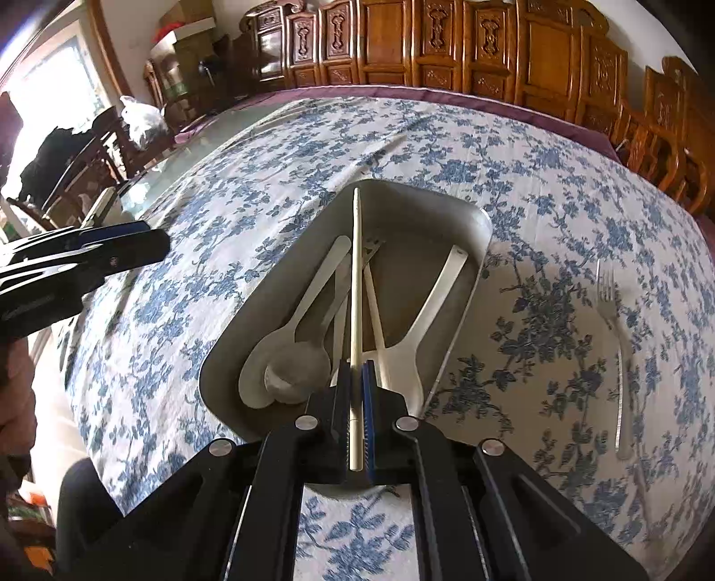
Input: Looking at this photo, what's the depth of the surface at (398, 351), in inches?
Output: That's 6.7 inches.
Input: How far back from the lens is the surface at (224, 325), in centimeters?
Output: About 22.0 centimeters from the camera.
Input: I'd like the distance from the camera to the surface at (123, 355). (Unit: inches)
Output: It's 8.6 inches away.
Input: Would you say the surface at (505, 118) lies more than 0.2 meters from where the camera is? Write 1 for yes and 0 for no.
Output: 1
